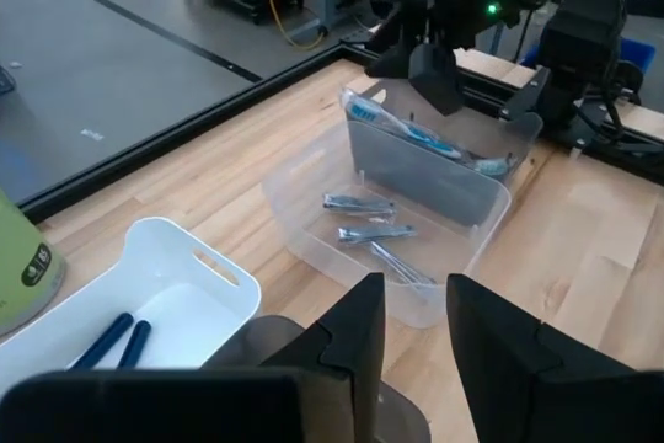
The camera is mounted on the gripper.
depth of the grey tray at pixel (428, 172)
0.416 m
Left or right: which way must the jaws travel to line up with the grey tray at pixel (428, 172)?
right
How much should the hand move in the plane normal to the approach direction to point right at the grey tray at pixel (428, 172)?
0.037 m right; 0.035 m down
